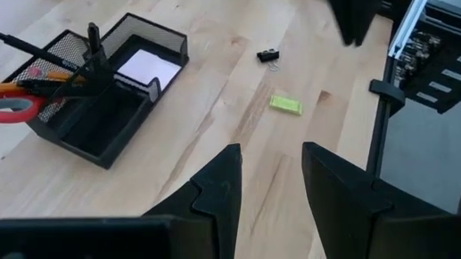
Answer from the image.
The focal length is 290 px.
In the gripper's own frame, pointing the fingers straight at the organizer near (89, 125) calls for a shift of 21 cm to the left and 10 cm down.
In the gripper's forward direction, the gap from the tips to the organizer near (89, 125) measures 24 cm.
